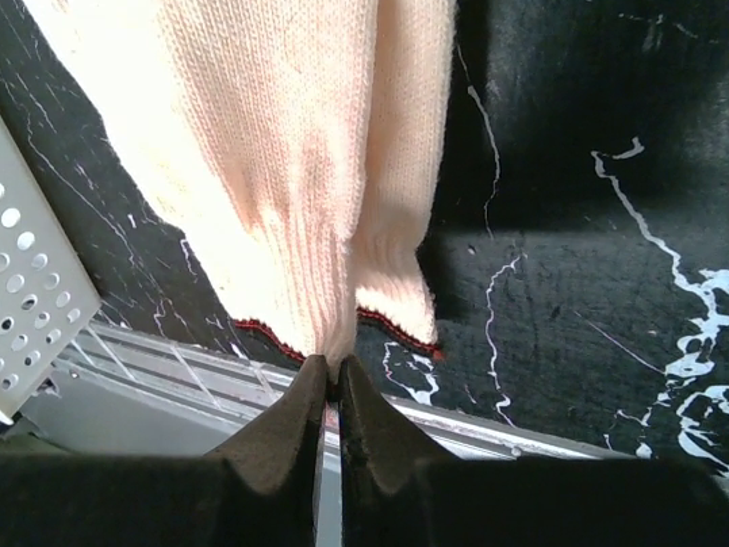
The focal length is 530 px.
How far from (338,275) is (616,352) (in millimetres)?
87

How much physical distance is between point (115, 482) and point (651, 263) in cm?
13.5

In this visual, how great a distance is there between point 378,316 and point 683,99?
0.341 ft

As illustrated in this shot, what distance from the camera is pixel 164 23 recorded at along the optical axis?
11.1 cm

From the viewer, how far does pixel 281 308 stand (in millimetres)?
146

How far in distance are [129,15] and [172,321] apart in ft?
0.661

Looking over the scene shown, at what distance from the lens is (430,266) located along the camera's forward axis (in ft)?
0.558

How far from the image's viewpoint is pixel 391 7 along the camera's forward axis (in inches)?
4.28

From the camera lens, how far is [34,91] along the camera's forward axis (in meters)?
0.203

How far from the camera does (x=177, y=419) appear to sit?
405 mm

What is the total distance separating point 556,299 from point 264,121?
0.095 m

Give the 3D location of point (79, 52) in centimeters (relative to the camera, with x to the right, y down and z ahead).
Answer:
(-7.6, -5.9, 14.0)

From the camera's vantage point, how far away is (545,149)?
12.6cm

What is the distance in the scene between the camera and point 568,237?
140 mm

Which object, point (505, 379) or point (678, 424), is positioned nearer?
point (678, 424)

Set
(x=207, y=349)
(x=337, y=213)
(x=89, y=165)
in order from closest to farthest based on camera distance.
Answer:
(x=337, y=213) < (x=89, y=165) < (x=207, y=349)

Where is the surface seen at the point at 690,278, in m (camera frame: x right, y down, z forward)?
(0.080, 0.001, 0.132)

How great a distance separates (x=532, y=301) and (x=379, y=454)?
0.323 feet

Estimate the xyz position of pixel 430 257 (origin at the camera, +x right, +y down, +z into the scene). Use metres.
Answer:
(0.021, -0.005, 0.167)

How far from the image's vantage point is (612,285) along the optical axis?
0.471 feet

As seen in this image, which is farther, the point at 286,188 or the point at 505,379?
the point at 505,379

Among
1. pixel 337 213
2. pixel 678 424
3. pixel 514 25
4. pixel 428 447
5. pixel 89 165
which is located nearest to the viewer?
pixel 428 447
